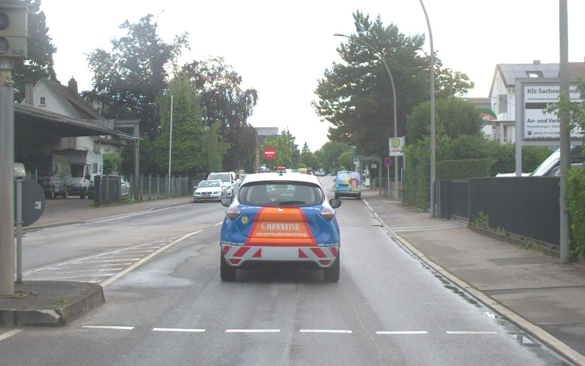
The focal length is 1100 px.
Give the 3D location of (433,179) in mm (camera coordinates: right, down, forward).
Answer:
(5673, -138, 44292)

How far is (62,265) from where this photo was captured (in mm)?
19074

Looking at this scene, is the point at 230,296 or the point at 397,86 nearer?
the point at 230,296

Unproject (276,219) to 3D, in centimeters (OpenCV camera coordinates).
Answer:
(-21, 49, 1485)

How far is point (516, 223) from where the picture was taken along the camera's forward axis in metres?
24.2

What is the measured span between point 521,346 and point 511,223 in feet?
48.6

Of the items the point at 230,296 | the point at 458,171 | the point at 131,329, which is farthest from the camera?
the point at 458,171

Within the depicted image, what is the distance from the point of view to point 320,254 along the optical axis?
48.4 ft

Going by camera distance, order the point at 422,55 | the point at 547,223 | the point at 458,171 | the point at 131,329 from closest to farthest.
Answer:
the point at 131,329 < the point at 547,223 < the point at 458,171 < the point at 422,55

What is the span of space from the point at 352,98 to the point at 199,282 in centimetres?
6053

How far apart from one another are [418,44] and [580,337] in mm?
67181

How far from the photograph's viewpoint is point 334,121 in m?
78.0

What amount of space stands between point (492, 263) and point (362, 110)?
56.4 m

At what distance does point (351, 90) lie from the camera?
76800 millimetres

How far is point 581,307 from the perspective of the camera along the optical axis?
12632 mm

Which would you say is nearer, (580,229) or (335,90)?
(580,229)

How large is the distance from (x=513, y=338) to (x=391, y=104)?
6963 centimetres

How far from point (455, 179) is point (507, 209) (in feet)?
60.4

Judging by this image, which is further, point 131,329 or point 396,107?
point 396,107

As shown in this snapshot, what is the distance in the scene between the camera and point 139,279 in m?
16.3

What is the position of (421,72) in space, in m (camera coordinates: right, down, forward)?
(9.18, -7.80, 78.46)

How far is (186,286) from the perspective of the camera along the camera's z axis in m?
15.2

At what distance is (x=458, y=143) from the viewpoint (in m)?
44.3
